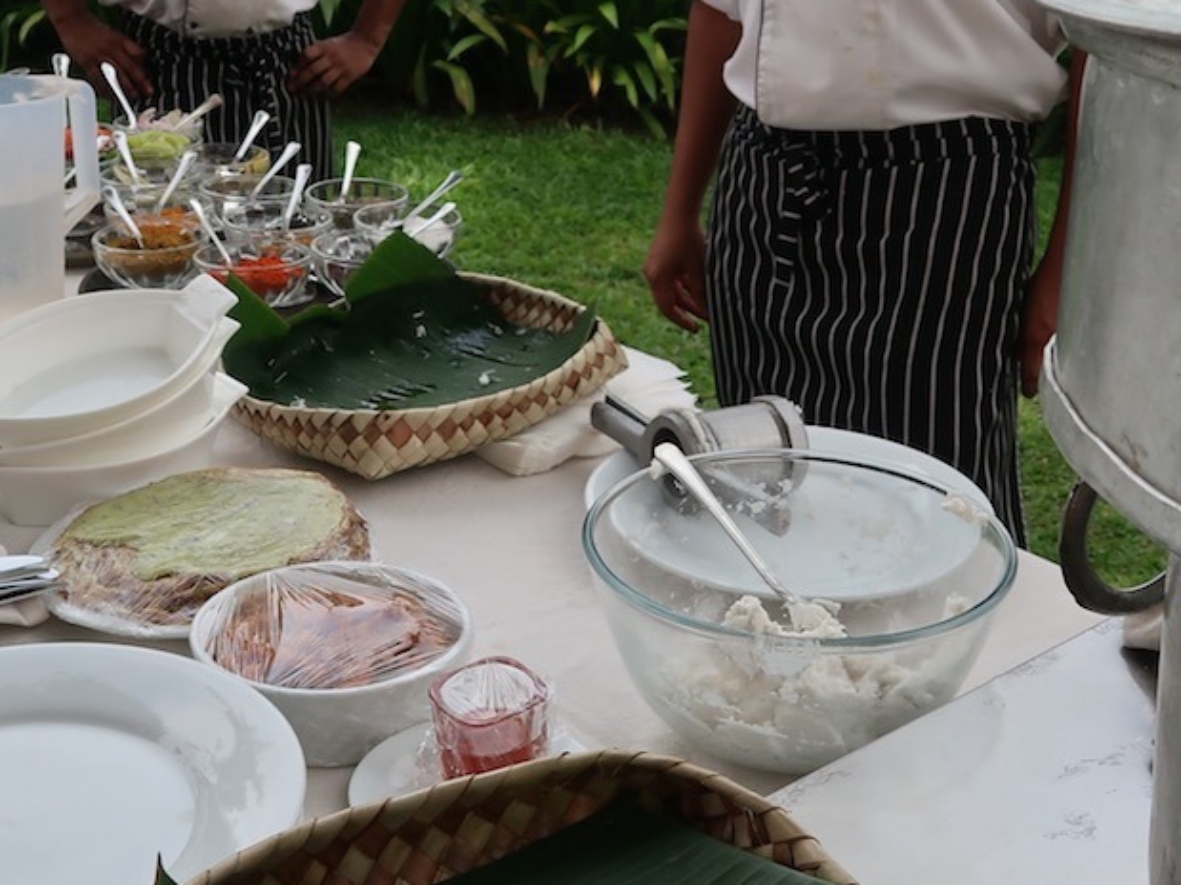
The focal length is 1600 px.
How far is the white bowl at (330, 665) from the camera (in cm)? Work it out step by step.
Edges: (190, 646), (469, 646)
Physical size ≈ 18.1 cm
Size in pixels = 469 − 190 = 279 px
Distance from the camera = focal length × physical size ÷ size in pixels = 1600 × 18.1 ÷ 279 = 103.8 cm
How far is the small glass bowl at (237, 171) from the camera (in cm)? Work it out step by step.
Edges: (194, 170), (265, 170)
Physical size ≈ 10.2 cm
Size in pixels = 265 − 194 = 71 px
Distance from the camera = focal length × physical size ÷ size in pixels = 1600 × 10.2 ÷ 71 = 229.9 cm
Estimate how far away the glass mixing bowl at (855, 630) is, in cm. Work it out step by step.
Edges: (584, 556), (1018, 556)
Physical size ≈ 28.9 cm
Size in pixels = 1018 − 584 = 434 px
Distance from the camera = focal length × physical size ÷ size in pixels = 1600 × 28.9 ÷ 434 = 106.5 cm
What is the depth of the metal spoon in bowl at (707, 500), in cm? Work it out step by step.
Edges: (653, 448), (796, 601)
Physical size ≈ 14.5 cm
Size in pixels = √((796 − 653)² + (601 − 448)²) = 209 px
Distance from the camera = focal length × physical size ÷ size in pixels = 1600 × 14.5 ÷ 209 = 111.0 cm
